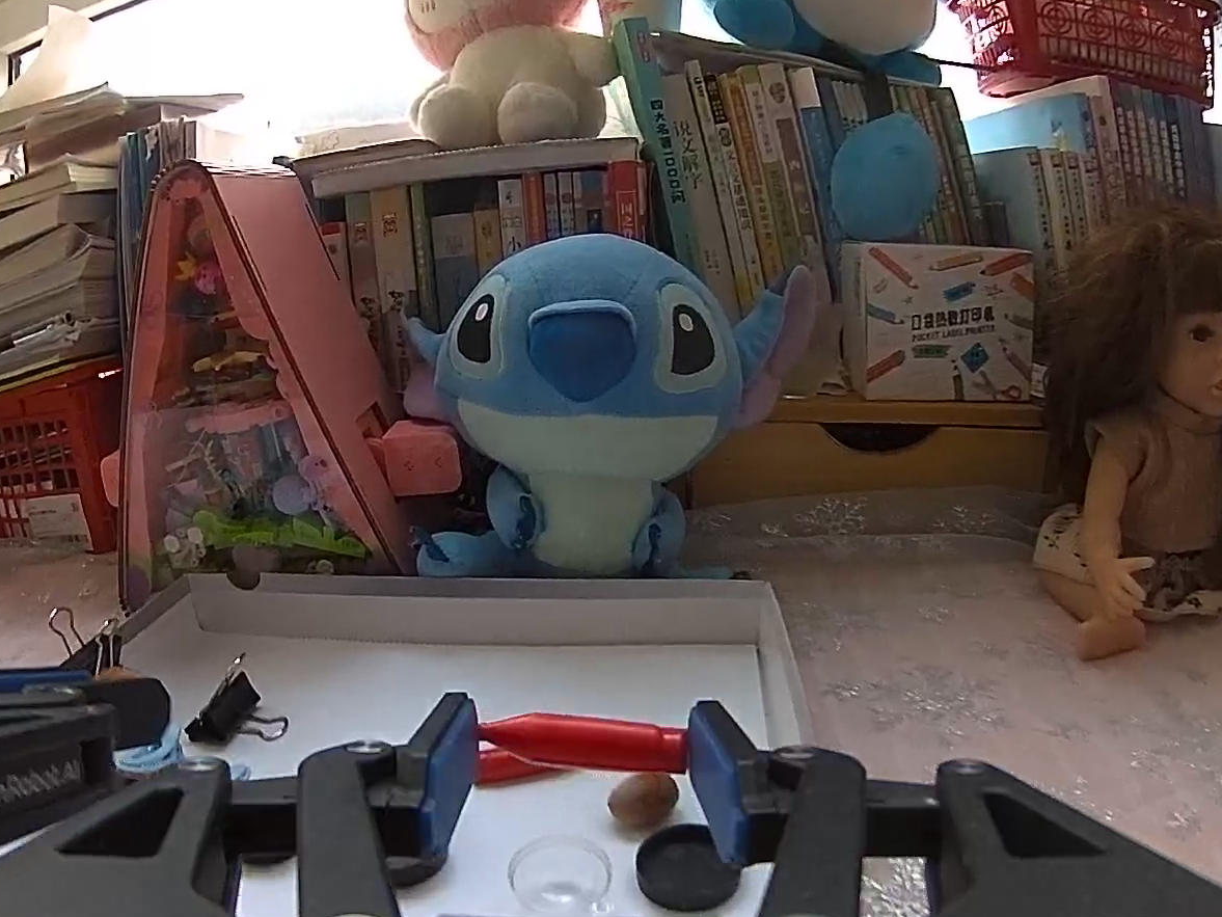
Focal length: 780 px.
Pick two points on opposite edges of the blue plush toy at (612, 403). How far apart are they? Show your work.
Actual span ≈ 16.1 cm
Edge pixels: (612, 235), (612, 574)
Apparent span = 574 − 235 = 339 px
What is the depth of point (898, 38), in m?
0.44
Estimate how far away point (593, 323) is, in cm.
32.6
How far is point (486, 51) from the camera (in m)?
0.47
